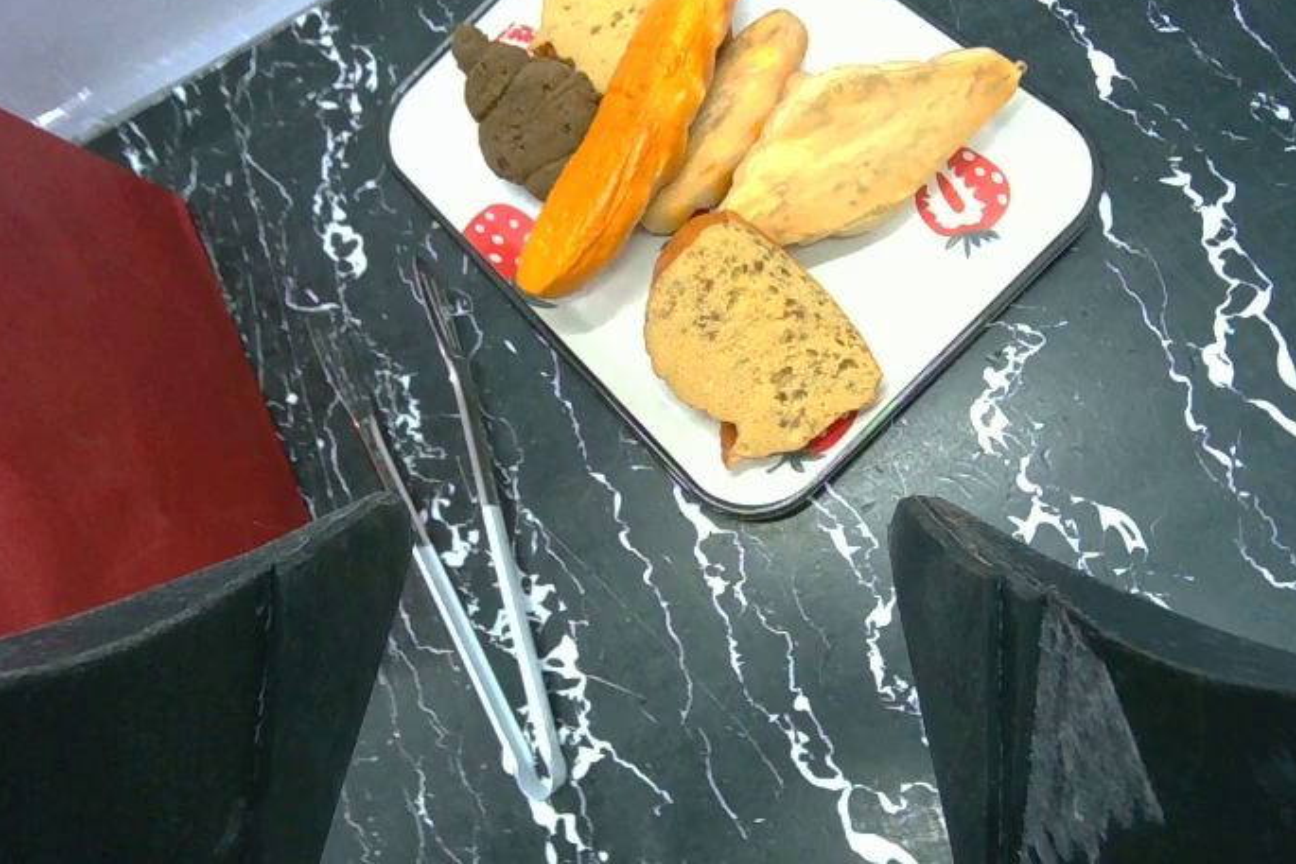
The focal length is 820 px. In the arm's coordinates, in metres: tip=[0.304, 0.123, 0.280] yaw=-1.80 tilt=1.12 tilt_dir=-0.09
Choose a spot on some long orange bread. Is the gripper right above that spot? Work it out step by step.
Long orange bread: pixel (629, 155)
Where the gripper would land: (814, 566)
Gap right in the image ≈ -0.071 m
Gap up in the image ≈ 0.189 m
Image right, in the arm's axes = (cos(yaw), sin(yaw)) = (cos(-1.80), sin(-1.80)) = (-0.227, -0.974)
Image up, in the arm's axes = (-sin(yaw), cos(yaw)) = (0.974, -0.227)
Move = gap right × image right + gap up × image up = -0.071 × (-0.227, -0.974) + 0.189 × (0.974, -0.227) = (0.200, 0.026) m
Goal = tip + move = (0.304, 0.123) + (0.200, 0.026) = (0.504, 0.149) m
Length of the move = √(0.200² + 0.026²) = 0.202 m
Lined up (within 0.02 m)? 0.202 ≥ 0.02, so no
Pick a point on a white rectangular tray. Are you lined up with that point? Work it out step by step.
White rectangular tray: pixel (924, 278)
Where the gripper would land: (814, 566)
Gap right in the image ≈ 0.060 m
Gap up in the image ≈ 0.142 m
Image right, in the arm's axes = (cos(yaw), sin(yaw)) = (cos(-1.80), sin(-1.80)) = (-0.227, -0.974)
Image up, in the arm's axes = (-sin(yaw), cos(yaw)) = (0.974, -0.227)
Move = gap right × image right + gap up × image up = 0.060 × (-0.227, -0.974) + 0.142 × (0.974, -0.227) = (0.125, -0.091) m
Goal = tip + move = (0.304, 0.123) + (0.125, -0.091) = (0.429, 0.032) m
Length of the move = √(0.125² + (-0.091)²) = 0.155 m
Lined up (within 0.02 m)? 0.155 ≥ 0.02, so no
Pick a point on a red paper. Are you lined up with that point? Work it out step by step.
Red paper: pixel (93, 471)
Where the gripper would land: (814, 566)
Gap right in the image ≈ -0.285 m
Gap up in the image ≈ 0.038 m
Image right, in the arm's axes = (cos(yaw), sin(yaw)) = (cos(-1.80), sin(-1.80)) = (-0.227, -0.974)
Image up, in the arm's axes = (-sin(yaw), cos(yaw)) = (0.974, -0.227)
Move = gap right × image right + gap up × image up = -0.285 × (-0.227, -0.974) + 0.038 × (0.974, -0.227) = (0.102, 0.269) m
Goal = tip + move = (0.304, 0.123) + (0.102, 0.269) = (0.406, 0.392) m
Length of the move = √(0.102² + 0.269²) = 0.288 m
Lined up (within 0.02 m)? 0.288 ≥ 0.02, so no
